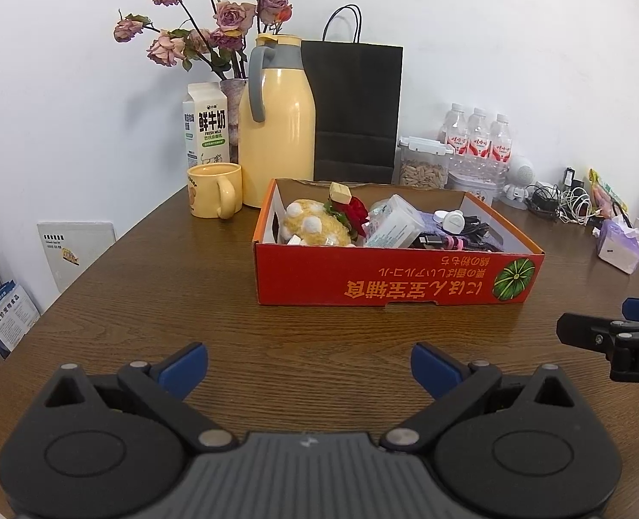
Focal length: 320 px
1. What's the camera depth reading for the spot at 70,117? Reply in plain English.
It's 0.690 metres away.
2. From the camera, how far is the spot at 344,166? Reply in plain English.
About 0.651 metres from the camera.
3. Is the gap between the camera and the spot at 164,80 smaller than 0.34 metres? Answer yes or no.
No.
